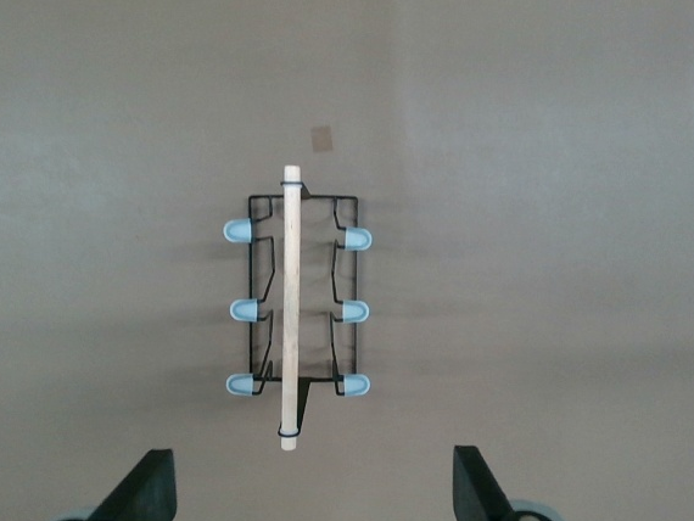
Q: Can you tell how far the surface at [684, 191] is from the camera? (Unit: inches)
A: Depth: 22.8 in.
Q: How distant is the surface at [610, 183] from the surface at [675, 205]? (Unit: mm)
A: About 86 mm.
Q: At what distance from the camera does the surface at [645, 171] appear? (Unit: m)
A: Estimated at 0.578 m.
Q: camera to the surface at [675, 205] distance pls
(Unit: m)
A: Its depth is about 0.581 m.
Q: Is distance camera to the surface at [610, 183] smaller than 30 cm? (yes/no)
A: no
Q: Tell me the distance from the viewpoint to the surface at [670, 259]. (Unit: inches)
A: Around 23.0 in.
